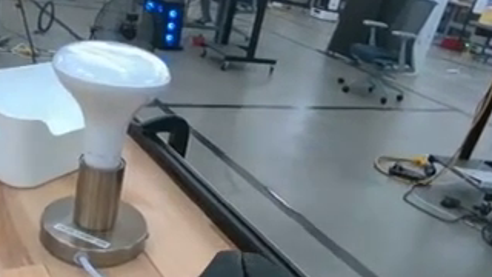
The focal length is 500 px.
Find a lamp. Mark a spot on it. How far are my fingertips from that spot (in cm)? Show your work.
Where the fingertips would meet: at (241, 273), depth ≈ 10.9 cm
Lamp: at (116, 76), depth ≈ 37.4 cm
Ahead = object depth − fingertip depth = 37.4 − 10.9 = 26.5 cm
Right of the fingertips ≈ -6.8 cm
Down from the fingertips ≈ -10.2 cm
Straight-line distance = √(ahead² + right² + down²) = √(26.5² + (-6.8)² + (-10.2)²) = 29.2 cm
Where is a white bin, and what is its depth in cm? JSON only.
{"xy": [5, 140], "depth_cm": 49.5}
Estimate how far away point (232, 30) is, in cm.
517.7
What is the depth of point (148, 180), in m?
0.592
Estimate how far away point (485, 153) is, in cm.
354.0
